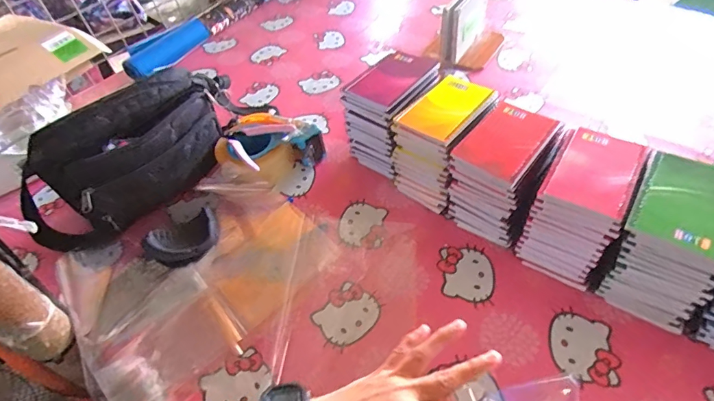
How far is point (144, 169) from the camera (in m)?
0.612
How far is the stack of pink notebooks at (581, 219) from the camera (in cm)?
55.1
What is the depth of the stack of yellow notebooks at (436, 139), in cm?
64.9
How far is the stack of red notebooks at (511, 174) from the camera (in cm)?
59.9
